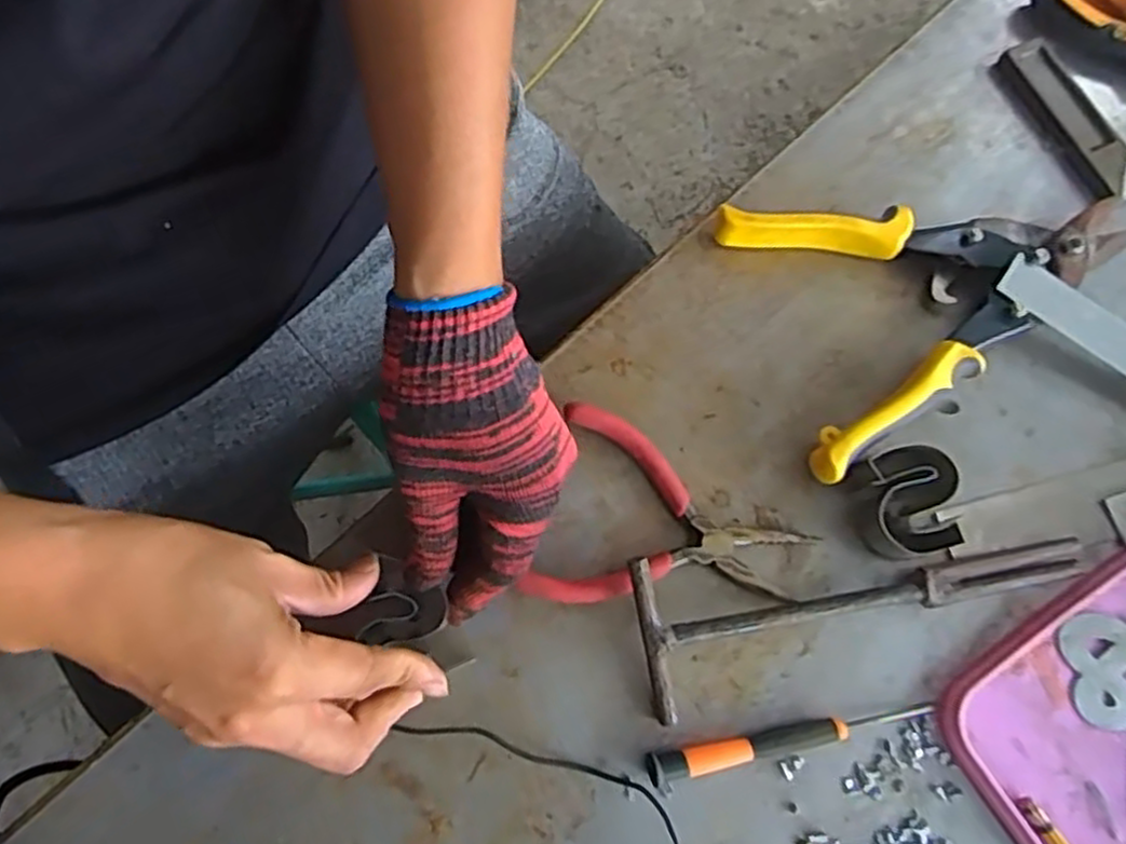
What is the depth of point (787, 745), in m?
0.369
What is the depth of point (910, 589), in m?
0.375
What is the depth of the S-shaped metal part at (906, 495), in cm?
39.7
